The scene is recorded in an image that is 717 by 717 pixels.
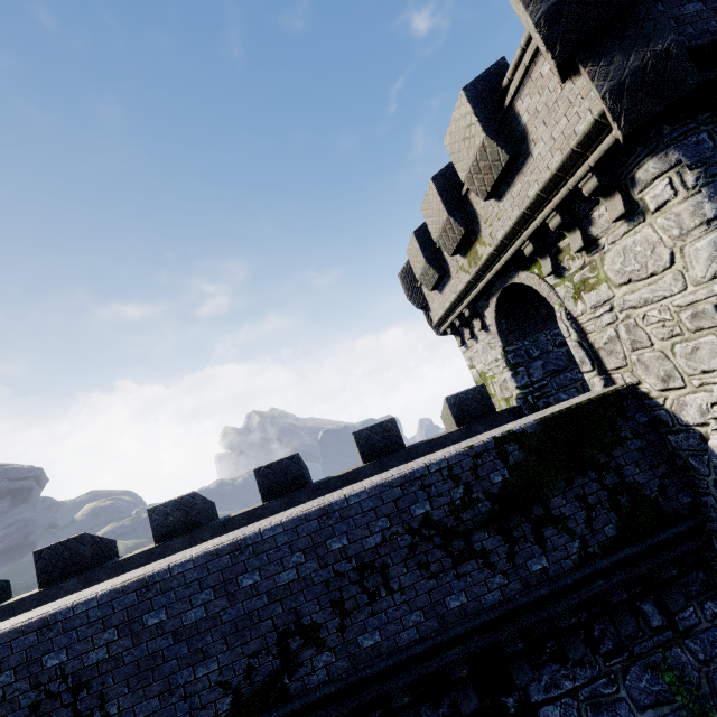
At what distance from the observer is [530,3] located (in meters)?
5.10

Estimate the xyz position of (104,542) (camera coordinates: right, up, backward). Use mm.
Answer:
(-7244, -5261, -10234)

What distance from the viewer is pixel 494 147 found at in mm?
7000

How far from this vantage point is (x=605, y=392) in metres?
6.75

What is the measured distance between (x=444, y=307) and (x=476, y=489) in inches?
315

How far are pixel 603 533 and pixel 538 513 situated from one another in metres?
1.15

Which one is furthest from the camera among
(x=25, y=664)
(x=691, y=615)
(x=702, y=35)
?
(x=691, y=615)

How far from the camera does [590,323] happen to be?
729 centimetres

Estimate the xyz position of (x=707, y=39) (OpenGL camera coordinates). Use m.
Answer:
(4.43, 4.04, -4.55)

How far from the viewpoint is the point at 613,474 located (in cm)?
638

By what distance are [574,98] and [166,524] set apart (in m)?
12.8

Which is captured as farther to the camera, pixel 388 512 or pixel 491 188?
pixel 491 188

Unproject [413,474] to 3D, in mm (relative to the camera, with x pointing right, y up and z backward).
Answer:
(964, -2015, -6230)

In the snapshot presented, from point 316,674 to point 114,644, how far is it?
3.12 m

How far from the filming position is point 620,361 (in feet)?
22.7

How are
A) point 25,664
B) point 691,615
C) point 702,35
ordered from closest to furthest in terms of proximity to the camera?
point 702,35, point 25,664, point 691,615

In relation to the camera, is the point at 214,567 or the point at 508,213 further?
the point at 508,213

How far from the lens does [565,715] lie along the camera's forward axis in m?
5.95

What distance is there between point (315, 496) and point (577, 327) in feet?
25.1

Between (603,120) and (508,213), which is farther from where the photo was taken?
(508,213)

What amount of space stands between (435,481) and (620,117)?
6.03 metres

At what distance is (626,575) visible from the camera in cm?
607

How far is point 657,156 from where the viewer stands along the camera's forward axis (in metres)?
5.14
